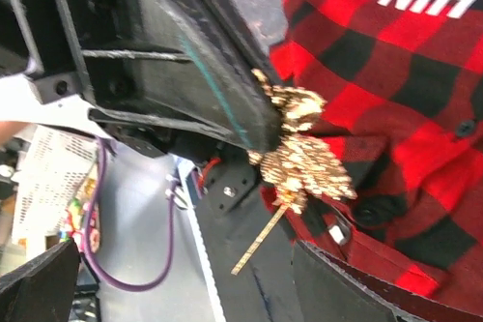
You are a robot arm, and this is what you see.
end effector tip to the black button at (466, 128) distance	19.5 cm.
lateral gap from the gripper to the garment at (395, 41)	15.4 cm right.
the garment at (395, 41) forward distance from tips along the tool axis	18.4 cm.
